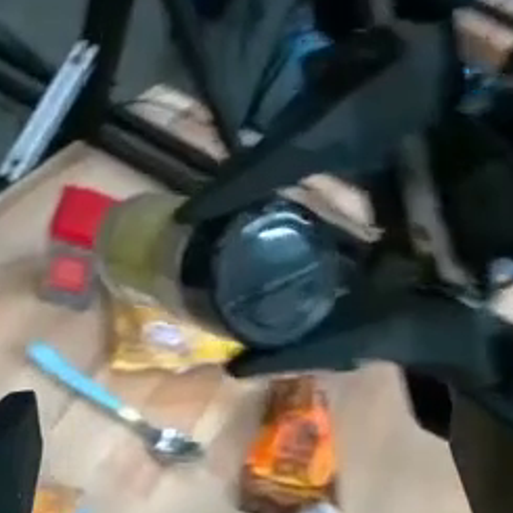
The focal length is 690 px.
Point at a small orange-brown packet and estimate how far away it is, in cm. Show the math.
Location: (287, 482)
Endpoints: (252, 448), (333, 448)
Size in pixels = 333 - 252 = 81 px
Real size ≈ 6.6 cm
Depth = focal length · real size / size in pixels = 690 · 6.6 / 81 = 56.2 cm
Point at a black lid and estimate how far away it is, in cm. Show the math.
Location: (273, 264)
Endpoints: (252, 213), (294, 340)
Size in pixels = √((294 - 252)² + (340 - 213)²) = 134 px
Real size ≈ 3.9 cm
Depth = focal length · real size / size in pixels = 690 · 3.9 / 134 = 20.1 cm
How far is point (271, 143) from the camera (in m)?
0.196
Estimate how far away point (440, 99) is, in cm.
19.1
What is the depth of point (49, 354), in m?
0.535
